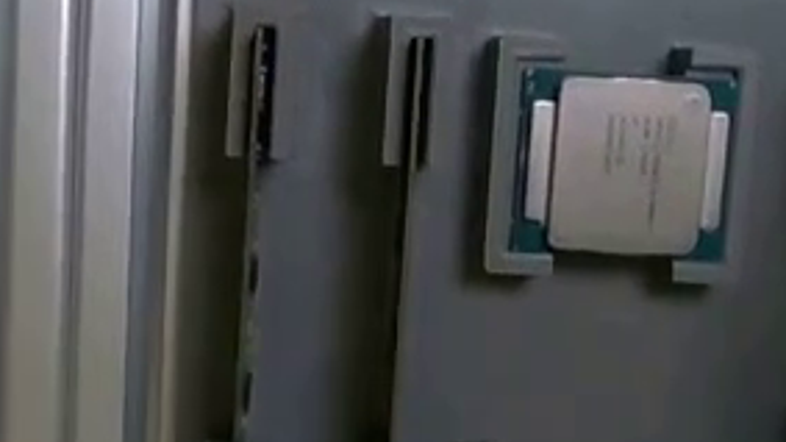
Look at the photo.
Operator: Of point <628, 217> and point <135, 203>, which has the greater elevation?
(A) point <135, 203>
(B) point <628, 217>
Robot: (B)
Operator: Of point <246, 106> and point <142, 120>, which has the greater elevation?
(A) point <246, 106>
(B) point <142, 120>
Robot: (A)
